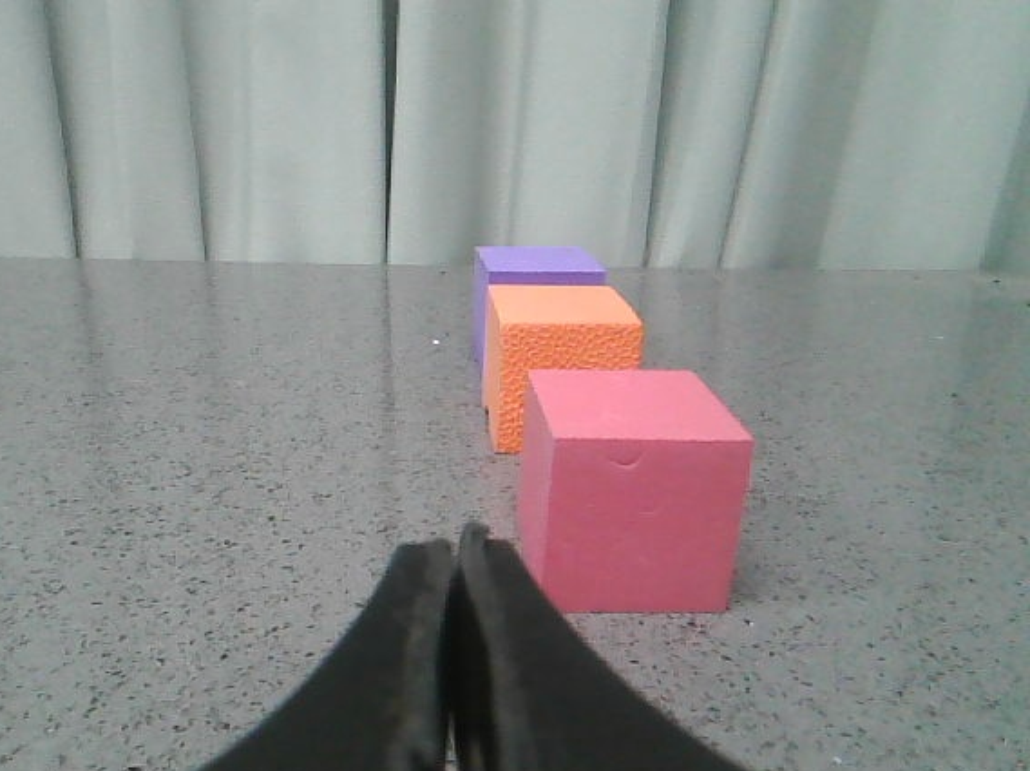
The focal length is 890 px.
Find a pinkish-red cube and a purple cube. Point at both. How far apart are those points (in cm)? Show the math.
Pinkish-red cube: pixel (638, 460), depth ≈ 26.0 cm
Purple cube: pixel (565, 266), depth ≈ 46.0 cm
Offset across the image ≈ 8.5 cm
Depth offset = 46.0 - 26.0 = 20.0 cm
Total distance = √(offset across the image² + depth offset²) = √(8.5² + 20.0²) = 21.7 cm
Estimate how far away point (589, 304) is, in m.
0.392
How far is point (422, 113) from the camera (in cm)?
66.7
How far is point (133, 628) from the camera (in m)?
0.265
